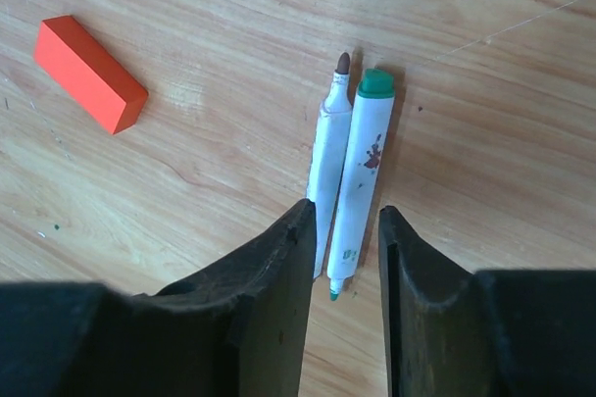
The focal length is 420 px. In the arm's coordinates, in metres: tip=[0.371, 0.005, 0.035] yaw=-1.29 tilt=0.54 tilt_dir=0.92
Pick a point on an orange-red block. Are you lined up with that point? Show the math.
Orange-red block: at (71, 54)
Where the gripper would land: (356, 195)
Error right in the image ~ -0.130 m
Error up in the image ~ 0.046 m
Image right, in the arm's axes = (cos(yaw), sin(yaw)) = (cos(-1.29), sin(-1.29)) = (0.277, -0.961)
Image up, in the arm's axes = (-sin(yaw), cos(yaw)) = (0.961, 0.277)
Move = error right * image right + error up * image up = -0.130 * (0.277, -0.961) + 0.046 * (0.961, 0.277) = (0.008, 0.138) m
New position = tip + move = (0.371, 0.005) + (0.008, 0.138) = (0.379, 0.143) m
Length of the move = sqrt(0.008**2 + 0.138**2) = 0.138 m
Lined up (within 0.02 m)? 0.138 >= 0.02, so no
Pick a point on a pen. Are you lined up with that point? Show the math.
Pen: at (376, 92)
Where the gripper would land: (356, 195)
Error right in the image ~ 0.008 m
Error up in the image ~ 0.040 m
Image right, in the arm's axes = (cos(yaw), sin(yaw)) = (cos(-1.29), sin(-1.29)) = (0.277, -0.961)
Image up, in the arm's axes = (-sin(yaw), cos(yaw)) = (0.961, 0.277)
Move = error right * image right + error up * image up = 0.008 * (0.277, -0.961) + 0.040 * (0.961, 0.277) = (0.041, 0.003) m
New position = tip + move = (0.371, 0.005) + (0.041, 0.003) = (0.412, 0.008) m
Length of the move = sqrt(0.041**2 + 0.003**2) = 0.041 m
Lined up (within 0.02 m)? 0.041 >= 0.02, so no
